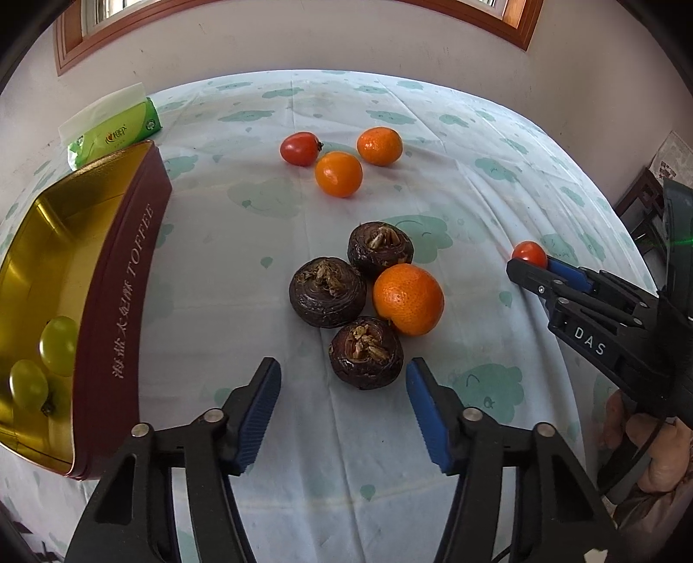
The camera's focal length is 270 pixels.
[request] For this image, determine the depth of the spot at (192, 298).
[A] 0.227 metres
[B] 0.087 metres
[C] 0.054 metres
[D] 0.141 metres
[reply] D
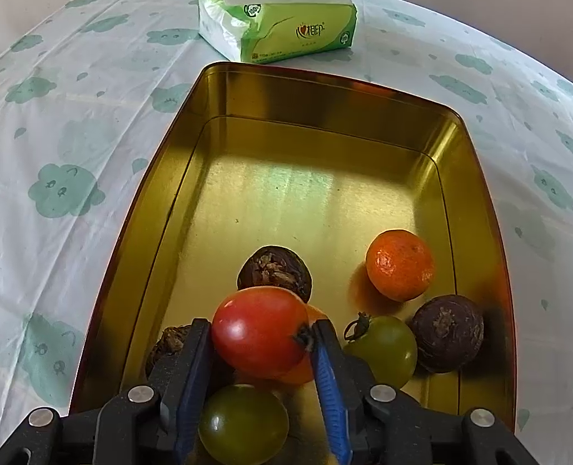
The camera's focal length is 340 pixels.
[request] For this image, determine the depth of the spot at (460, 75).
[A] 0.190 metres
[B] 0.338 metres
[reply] B
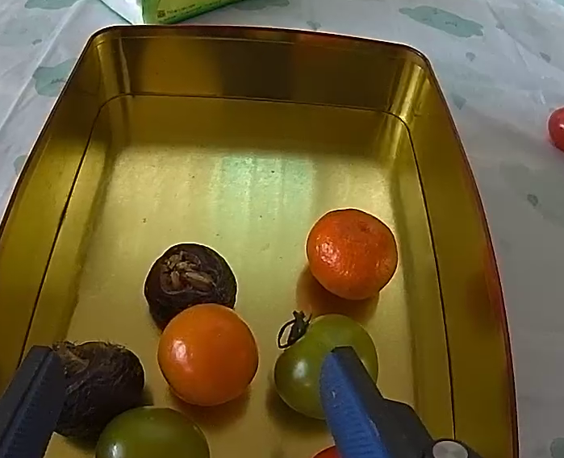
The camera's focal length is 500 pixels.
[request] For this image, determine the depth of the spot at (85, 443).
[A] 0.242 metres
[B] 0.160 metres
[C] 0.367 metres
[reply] B
